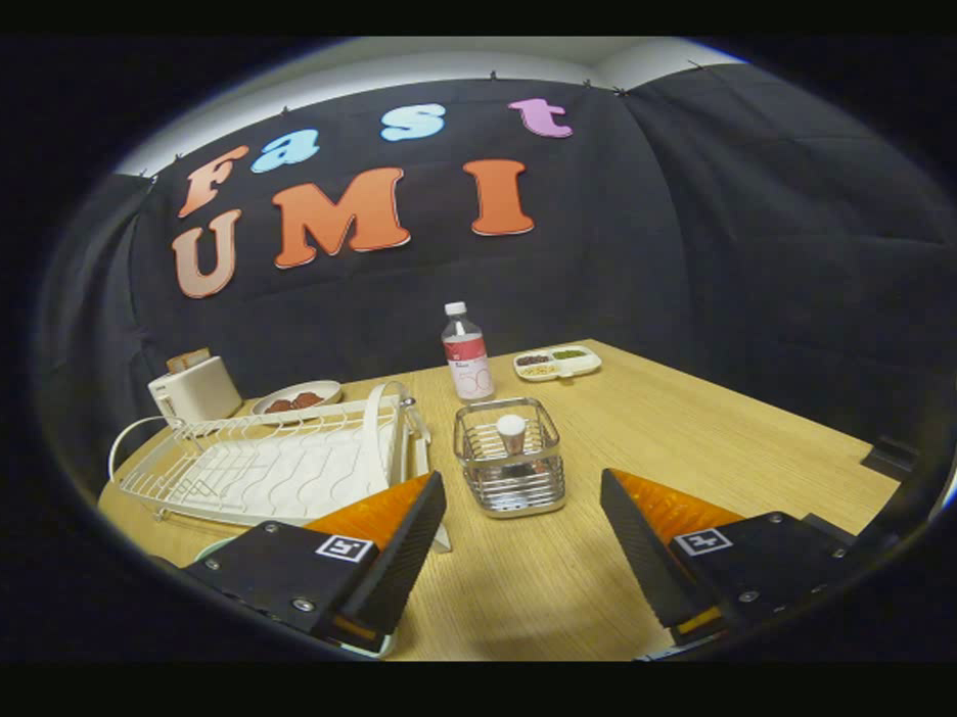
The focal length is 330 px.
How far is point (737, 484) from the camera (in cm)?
23.1
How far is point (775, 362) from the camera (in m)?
0.64
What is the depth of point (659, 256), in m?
0.81
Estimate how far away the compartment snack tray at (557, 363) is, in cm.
62.2
